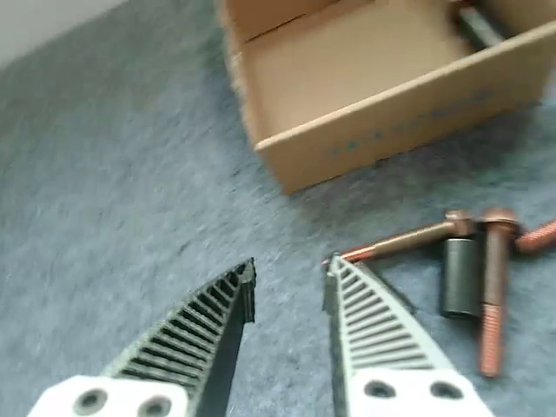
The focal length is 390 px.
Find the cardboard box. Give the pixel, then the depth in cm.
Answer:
(391, 140), 21.0 cm

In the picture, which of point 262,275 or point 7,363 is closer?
point 262,275

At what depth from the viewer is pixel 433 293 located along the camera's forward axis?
0.616ft

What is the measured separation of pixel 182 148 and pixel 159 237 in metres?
0.070

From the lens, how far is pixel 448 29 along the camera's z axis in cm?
25.1

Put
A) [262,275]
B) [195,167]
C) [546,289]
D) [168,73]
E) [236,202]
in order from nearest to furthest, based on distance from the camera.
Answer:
1. [546,289]
2. [262,275]
3. [236,202]
4. [195,167]
5. [168,73]

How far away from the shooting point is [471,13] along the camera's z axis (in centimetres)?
23.3

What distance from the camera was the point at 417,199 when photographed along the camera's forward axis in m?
0.211

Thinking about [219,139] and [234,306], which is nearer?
[234,306]

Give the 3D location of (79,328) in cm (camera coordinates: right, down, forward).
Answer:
(-12.5, 7.6, 24.8)

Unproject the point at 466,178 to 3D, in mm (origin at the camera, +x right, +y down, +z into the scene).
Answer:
(99, -16, 207)

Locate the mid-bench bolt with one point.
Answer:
(401, 244)

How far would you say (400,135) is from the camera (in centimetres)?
20.7

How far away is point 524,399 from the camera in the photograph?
6.26 inches

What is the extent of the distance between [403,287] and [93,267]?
0.200 m

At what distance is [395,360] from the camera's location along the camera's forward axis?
0.082 meters

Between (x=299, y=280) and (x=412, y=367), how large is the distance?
0.439ft

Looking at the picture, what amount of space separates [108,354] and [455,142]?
0.767 ft

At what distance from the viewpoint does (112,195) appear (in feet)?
0.950
